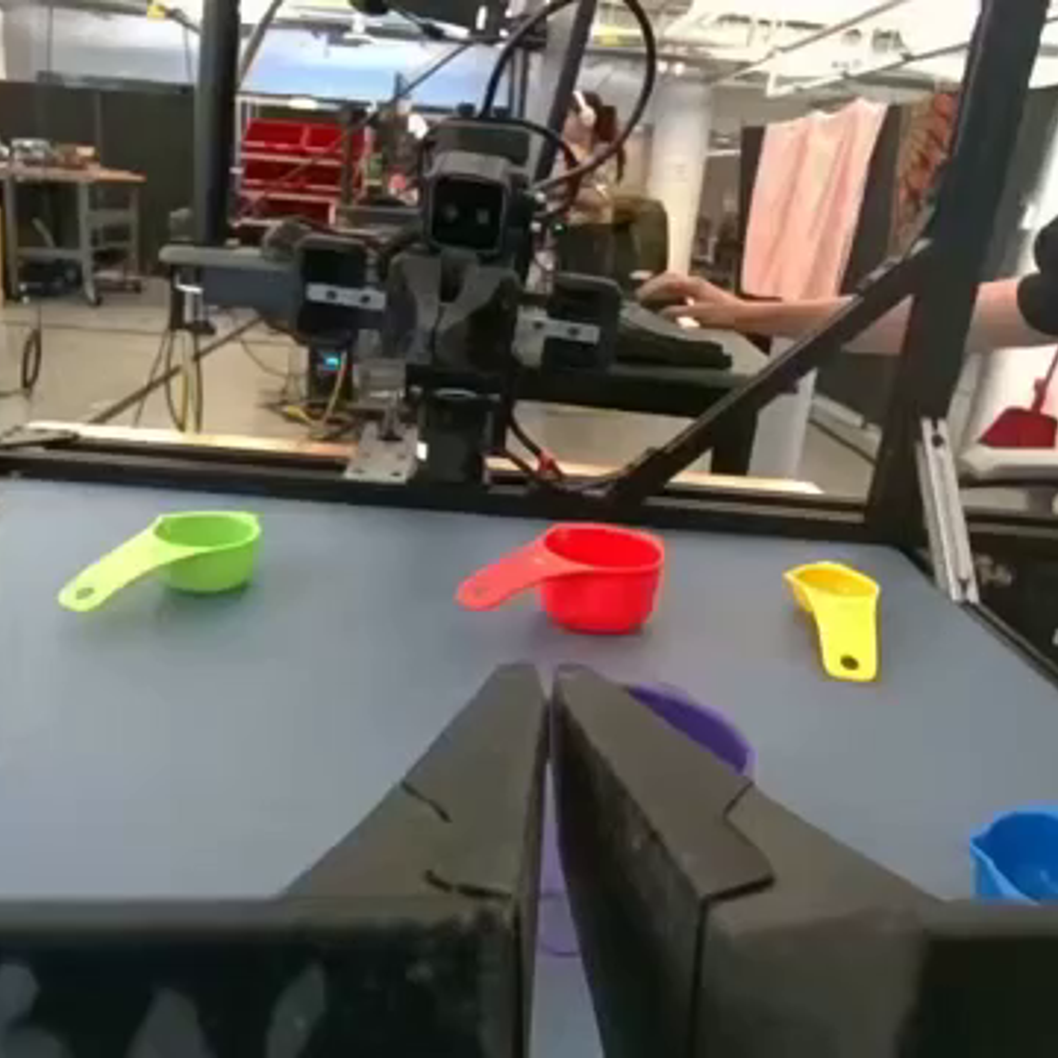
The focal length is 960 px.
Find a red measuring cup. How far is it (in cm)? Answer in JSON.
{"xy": [592, 562], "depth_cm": 59.4}
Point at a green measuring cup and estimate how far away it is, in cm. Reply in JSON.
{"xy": [195, 545], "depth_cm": 58.7}
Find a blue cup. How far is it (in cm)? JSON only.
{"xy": [1050, 856], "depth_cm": 36.5}
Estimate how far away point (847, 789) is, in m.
0.44
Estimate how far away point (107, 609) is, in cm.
53.8
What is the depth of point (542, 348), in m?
0.56
